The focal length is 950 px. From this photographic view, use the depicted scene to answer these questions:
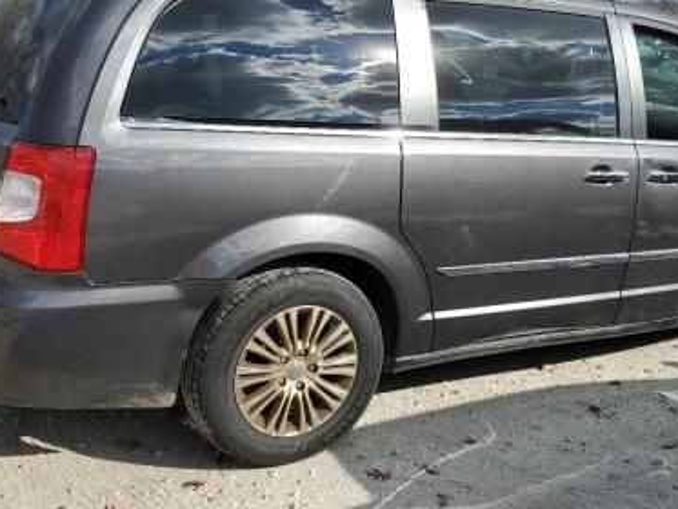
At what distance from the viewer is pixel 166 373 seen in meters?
3.53

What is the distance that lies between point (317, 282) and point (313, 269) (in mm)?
57

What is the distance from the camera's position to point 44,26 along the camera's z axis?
11.6 feet

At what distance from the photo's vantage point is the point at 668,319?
16.0ft

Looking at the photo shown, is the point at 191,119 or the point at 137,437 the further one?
the point at 137,437

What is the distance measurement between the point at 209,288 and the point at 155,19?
979 millimetres

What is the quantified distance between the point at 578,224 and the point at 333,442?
58.5 inches

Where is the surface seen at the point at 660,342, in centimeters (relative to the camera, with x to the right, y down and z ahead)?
(190, 52, 550)

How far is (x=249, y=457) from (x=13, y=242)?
1206mm

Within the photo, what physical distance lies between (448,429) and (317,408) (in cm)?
71

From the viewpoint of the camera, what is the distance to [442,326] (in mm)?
4100

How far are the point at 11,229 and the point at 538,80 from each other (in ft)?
7.68

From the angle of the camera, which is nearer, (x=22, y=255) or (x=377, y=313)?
(x=22, y=255)

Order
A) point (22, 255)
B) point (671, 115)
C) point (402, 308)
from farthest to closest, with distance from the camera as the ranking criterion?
point (671, 115) → point (402, 308) → point (22, 255)

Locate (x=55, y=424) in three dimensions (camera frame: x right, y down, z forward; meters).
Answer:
(-1.21, 0.72, 4.14)

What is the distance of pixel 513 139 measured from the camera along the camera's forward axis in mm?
4110

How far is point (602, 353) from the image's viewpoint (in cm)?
525

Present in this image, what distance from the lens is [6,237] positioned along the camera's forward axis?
3.30 meters

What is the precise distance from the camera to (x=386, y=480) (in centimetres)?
377

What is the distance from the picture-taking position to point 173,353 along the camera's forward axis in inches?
138

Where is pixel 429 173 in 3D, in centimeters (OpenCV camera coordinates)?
(37, -33, 386)

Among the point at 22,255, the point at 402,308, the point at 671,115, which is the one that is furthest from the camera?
the point at 671,115
